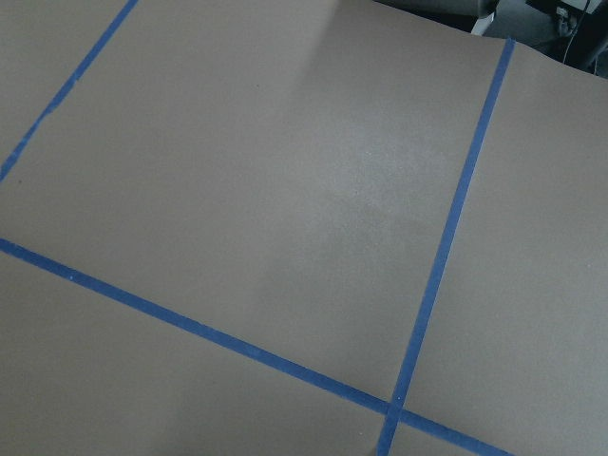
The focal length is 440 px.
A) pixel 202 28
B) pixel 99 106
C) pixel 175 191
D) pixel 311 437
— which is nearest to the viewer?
pixel 311 437

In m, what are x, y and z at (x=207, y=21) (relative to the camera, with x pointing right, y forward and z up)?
(-0.106, 0.479, 0.224)

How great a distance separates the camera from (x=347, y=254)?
0.390 m

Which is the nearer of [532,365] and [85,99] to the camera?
[532,365]

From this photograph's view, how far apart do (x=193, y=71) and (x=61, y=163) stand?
158 mm

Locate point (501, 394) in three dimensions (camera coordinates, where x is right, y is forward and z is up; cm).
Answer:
(15.8, 35.3, -13.5)

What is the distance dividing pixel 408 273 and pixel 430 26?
0.940 feet

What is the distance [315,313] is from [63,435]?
213 millimetres

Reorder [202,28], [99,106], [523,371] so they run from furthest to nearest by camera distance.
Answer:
1. [202,28]
2. [99,106]
3. [523,371]

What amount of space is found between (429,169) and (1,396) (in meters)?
0.411

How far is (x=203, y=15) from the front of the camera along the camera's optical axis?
482 mm

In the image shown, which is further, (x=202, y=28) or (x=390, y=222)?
(x=202, y=28)

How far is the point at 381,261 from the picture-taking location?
15.32 inches

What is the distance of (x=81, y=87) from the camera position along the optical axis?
0.442m

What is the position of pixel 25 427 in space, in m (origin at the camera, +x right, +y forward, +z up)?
(-0.212, 0.331, -0.153)

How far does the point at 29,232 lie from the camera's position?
0.386 m

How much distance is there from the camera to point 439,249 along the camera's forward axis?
0.396 m

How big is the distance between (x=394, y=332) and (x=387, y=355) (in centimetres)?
2.1

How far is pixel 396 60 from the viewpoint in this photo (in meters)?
0.470

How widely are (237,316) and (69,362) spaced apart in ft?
0.445

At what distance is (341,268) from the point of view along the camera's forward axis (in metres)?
0.386

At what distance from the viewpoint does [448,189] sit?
0.417 m
